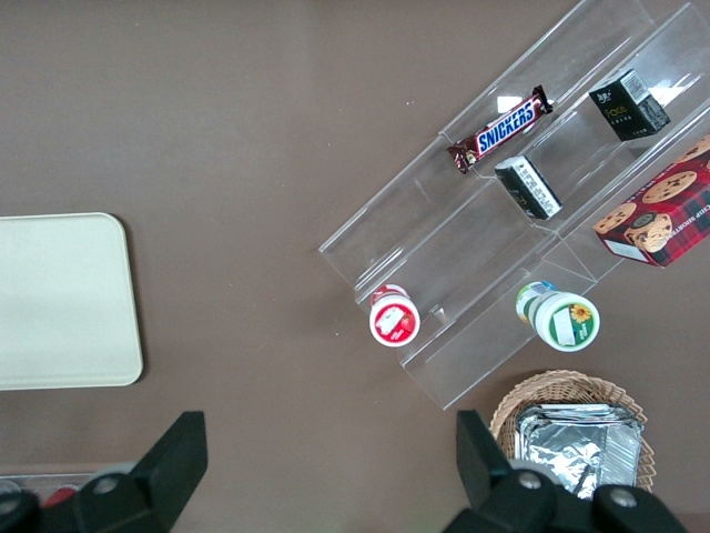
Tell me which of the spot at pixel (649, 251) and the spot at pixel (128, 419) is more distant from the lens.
the spot at pixel (128, 419)
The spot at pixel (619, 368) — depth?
0.65 meters
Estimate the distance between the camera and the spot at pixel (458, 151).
0.53 meters
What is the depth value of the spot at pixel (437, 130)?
0.60 meters
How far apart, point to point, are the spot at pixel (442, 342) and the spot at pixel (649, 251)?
0.29 meters
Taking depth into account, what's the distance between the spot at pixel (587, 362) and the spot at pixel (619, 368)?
0.05 meters
